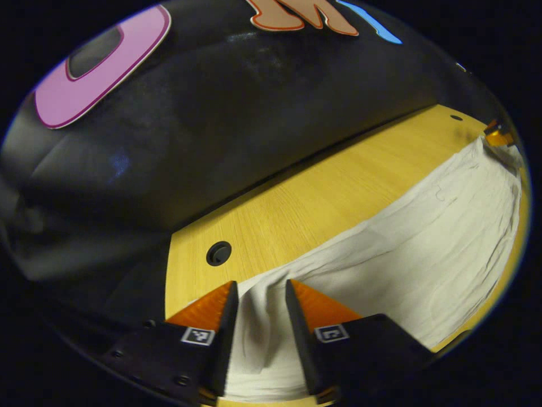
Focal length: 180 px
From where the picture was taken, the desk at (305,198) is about 32.2 cm away.
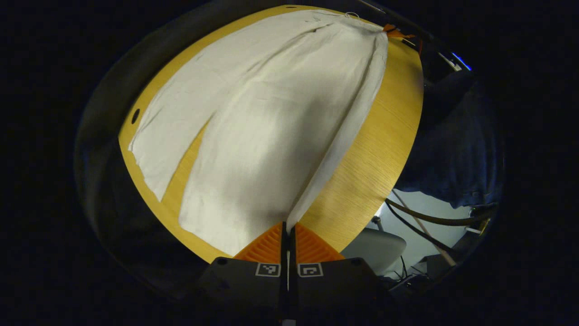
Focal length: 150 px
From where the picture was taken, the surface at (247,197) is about 16.0 cm away.
